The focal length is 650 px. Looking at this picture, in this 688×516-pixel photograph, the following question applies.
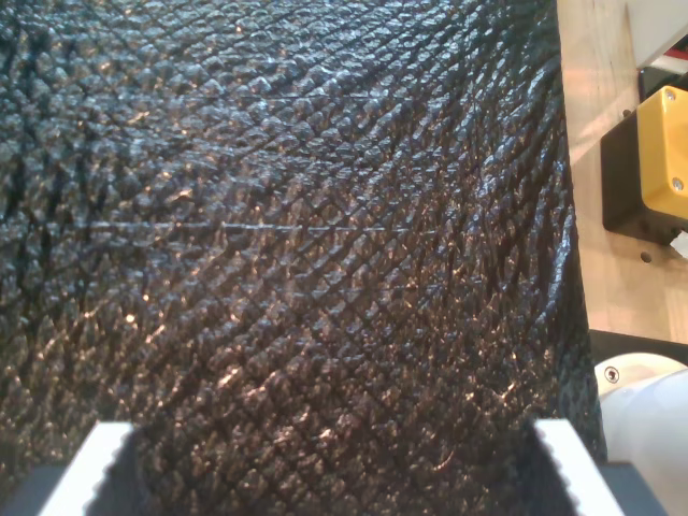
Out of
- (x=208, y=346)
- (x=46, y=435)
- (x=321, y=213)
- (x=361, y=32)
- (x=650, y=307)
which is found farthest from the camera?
(x=650, y=307)

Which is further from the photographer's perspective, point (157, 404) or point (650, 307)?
point (650, 307)

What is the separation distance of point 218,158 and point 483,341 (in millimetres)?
121

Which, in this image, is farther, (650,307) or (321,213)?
(650,307)

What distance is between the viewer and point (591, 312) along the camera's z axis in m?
0.376

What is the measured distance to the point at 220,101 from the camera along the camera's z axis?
0.258 m

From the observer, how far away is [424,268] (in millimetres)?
253

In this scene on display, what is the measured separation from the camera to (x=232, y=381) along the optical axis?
21.6cm

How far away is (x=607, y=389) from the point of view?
1.145ft

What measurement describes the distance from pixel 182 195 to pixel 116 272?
3.7 cm

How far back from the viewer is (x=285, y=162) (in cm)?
25.5

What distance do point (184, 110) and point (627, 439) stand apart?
25.1 cm

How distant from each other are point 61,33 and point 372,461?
196 mm

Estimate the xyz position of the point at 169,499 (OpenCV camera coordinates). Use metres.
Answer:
(-0.053, 0.072, 0.201)

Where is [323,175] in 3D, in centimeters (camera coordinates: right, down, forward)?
(-0.9, -3.4, 25.7)

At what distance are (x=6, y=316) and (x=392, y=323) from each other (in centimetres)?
12.7

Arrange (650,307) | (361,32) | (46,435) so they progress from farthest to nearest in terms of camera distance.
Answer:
(650,307)
(361,32)
(46,435)

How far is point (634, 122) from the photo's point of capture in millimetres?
389

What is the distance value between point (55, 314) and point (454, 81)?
0.197 m

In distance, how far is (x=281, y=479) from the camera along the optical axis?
0.689ft

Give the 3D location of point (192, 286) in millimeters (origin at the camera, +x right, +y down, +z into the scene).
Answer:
(-52, 8, 224)

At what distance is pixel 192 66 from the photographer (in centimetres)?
26.2
